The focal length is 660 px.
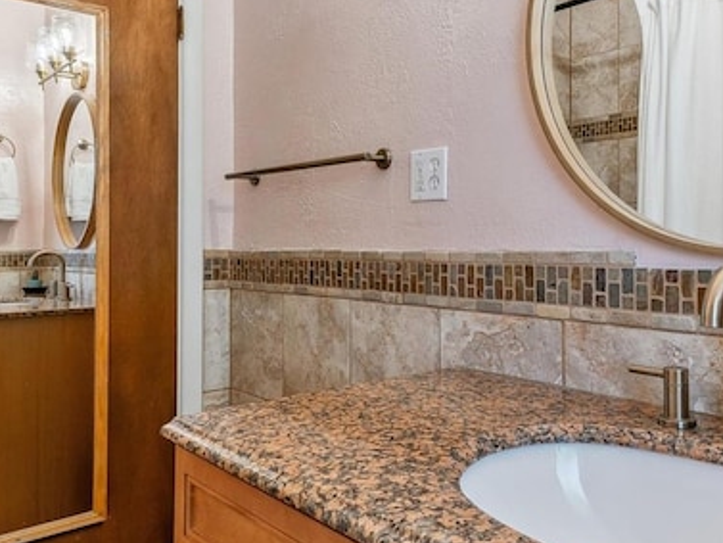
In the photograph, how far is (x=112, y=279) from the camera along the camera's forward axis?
1.85 meters

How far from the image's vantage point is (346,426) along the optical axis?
3.00 feet

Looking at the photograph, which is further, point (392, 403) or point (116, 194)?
point (116, 194)

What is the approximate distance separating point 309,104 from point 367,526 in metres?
1.34

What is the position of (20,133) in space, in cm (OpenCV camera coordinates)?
(-82, -34, 174)

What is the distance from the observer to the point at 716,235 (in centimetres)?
91

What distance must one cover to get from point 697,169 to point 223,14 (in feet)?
5.25

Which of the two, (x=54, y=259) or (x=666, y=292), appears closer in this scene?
(x=666, y=292)

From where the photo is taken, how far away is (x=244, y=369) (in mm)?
2032

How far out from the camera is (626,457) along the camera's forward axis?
0.85 m

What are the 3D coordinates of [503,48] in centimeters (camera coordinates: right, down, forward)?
(27, -43, 124)

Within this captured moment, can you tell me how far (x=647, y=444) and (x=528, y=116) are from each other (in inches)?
24.8

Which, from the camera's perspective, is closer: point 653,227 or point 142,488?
point 653,227

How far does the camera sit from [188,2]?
196 centimetres

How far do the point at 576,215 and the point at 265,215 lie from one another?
1.06 metres

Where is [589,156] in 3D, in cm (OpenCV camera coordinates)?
(39, -19, 107)

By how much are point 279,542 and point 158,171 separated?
53.1 inches

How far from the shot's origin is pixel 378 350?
1524 mm

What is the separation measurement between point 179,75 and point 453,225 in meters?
1.04

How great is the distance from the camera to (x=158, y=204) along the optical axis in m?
1.92

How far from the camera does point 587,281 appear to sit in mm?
1082
